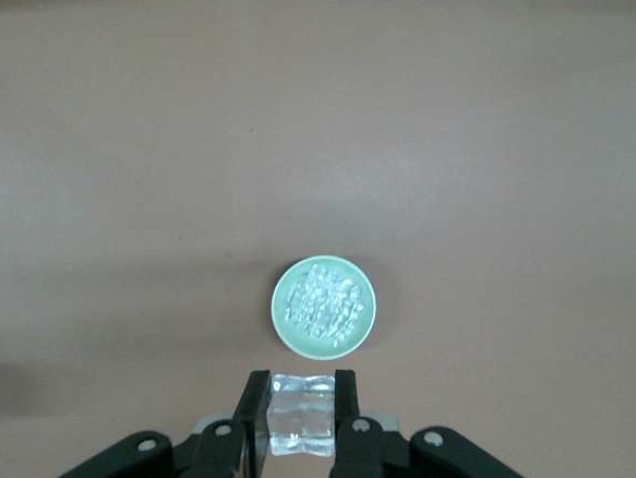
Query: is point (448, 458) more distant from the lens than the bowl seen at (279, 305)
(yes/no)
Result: No
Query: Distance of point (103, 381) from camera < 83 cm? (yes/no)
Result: Yes
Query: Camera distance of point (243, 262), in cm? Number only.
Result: 58.9
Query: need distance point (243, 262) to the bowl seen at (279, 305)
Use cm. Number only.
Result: 8.1
